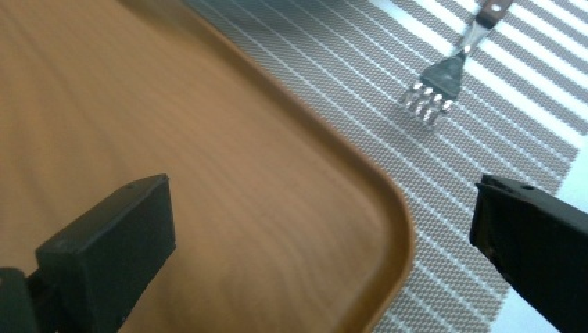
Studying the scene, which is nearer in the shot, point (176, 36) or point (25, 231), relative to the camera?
point (25, 231)

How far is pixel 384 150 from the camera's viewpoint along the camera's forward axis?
0.148 metres

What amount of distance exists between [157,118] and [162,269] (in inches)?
2.56

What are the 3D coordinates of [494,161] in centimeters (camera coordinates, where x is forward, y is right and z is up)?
(15.6, 10.4, 0.2)

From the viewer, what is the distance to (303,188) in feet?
0.434

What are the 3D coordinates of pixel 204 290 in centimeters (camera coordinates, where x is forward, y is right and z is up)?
(11.4, -3.4, -4.7)

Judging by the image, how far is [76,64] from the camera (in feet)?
0.455

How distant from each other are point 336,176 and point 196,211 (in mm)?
62

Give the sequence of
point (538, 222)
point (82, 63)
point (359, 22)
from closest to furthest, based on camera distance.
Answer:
1. point (538, 222)
2. point (82, 63)
3. point (359, 22)

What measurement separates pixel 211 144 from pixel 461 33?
16.3 cm

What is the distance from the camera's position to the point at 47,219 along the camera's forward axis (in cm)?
11.5

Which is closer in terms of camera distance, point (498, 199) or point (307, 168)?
point (498, 199)

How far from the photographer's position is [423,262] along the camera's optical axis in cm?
13.3

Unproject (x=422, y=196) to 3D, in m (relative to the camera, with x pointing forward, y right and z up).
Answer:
(0.143, 0.061, -0.014)

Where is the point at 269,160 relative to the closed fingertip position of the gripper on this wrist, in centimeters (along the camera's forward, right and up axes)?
(2.2, -1.9, 0.9)

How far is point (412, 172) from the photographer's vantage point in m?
0.146

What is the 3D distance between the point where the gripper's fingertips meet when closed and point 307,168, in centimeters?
2.4

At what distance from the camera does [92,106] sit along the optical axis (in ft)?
0.435

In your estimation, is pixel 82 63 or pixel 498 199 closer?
pixel 498 199

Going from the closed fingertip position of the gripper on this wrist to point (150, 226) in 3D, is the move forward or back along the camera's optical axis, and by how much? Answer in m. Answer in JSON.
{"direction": "back", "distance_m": 0.035}

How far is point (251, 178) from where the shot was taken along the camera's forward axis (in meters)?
0.131

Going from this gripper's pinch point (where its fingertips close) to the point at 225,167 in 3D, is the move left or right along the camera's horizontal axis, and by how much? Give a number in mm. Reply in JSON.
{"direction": "left", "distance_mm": 38}

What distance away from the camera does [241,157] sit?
0.134m

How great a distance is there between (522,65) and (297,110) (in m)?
0.147

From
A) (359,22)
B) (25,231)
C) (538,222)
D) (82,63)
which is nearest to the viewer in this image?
(538,222)

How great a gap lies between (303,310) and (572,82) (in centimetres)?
20.8

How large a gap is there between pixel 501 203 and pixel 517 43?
162 mm
